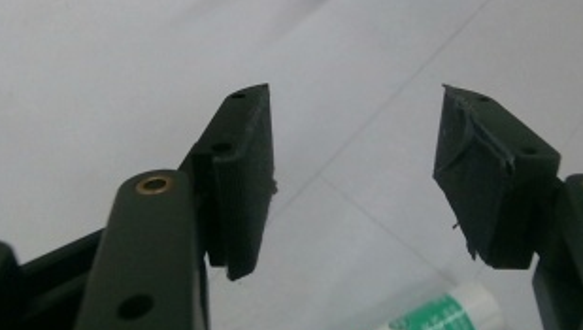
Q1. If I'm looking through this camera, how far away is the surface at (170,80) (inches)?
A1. 9.9 inches.

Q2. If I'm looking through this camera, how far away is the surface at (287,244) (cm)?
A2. 20.1 centimeters.

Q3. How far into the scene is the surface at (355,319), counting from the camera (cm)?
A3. 18.3 centimeters.

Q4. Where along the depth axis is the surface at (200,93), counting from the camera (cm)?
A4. 24.6 centimeters.

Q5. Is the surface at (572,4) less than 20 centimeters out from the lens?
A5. No.

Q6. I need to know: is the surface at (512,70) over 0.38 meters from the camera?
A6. No.

